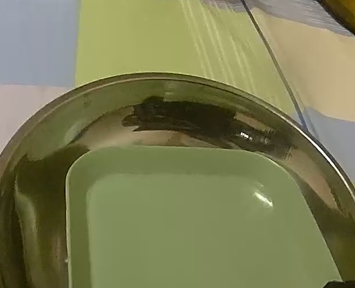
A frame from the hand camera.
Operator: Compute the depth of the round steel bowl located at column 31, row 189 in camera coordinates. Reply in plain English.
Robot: The distance from the camera to the round steel bowl located at column 31, row 189 is 0.189 m.
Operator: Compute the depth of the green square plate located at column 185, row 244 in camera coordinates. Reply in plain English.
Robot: The distance from the camera to the green square plate located at column 185, row 244 is 0.214 m.
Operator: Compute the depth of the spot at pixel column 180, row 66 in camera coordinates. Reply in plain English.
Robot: The distance from the camera to the spot at pixel column 180, row 66 is 0.320 m.
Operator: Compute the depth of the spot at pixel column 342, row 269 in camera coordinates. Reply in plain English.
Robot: The distance from the camera to the spot at pixel column 342, row 269 is 0.212 m.
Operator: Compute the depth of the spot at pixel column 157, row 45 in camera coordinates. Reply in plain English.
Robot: The distance from the camera to the spot at pixel column 157, row 45 is 0.332 m.
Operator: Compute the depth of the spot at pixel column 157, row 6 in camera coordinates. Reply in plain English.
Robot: The distance from the camera to the spot at pixel column 157, row 6 is 0.375 m.
